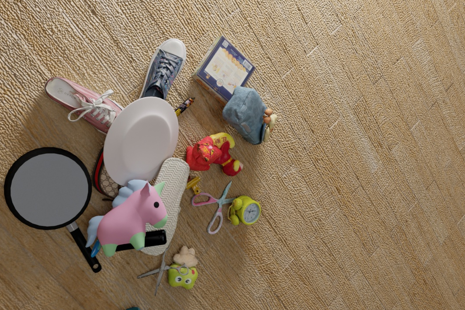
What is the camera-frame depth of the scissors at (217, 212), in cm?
119.1
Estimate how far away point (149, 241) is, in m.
1.042
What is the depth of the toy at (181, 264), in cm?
114.0
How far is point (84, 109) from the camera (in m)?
0.939
